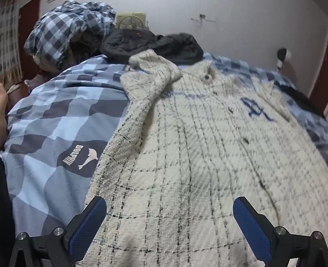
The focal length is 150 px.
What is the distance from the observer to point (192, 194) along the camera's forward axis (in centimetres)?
16.7

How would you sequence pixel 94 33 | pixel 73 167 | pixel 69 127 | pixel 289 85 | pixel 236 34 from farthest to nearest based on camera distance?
pixel 236 34, pixel 94 33, pixel 289 85, pixel 69 127, pixel 73 167

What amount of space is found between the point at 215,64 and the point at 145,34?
445 millimetres

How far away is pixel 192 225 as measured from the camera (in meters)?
0.14

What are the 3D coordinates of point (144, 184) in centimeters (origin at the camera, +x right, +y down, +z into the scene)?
(-2.4, 6.3, 18.2)

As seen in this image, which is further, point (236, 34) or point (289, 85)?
point (236, 34)

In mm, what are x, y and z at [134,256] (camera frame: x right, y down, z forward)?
(-31, 117, 112)

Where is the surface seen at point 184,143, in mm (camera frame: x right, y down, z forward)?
(30, 14, 227)

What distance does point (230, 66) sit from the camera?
0.85 m

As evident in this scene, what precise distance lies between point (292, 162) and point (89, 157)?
39.0cm

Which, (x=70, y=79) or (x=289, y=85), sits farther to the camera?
(x=289, y=85)

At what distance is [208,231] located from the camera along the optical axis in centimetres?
14.0

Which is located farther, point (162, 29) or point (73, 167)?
point (162, 29)

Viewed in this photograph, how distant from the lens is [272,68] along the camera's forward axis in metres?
1.91

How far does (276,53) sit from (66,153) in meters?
2.82

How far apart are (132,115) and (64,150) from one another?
13.1 centimetres

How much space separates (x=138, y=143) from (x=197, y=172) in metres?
0.10

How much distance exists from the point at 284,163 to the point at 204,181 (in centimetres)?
19.3

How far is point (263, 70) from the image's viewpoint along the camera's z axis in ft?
3.04

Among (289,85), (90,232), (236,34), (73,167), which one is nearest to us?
(90,232)

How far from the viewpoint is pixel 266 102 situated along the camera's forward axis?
467mm

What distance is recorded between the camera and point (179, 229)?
0.14m

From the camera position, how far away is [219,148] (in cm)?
25.3
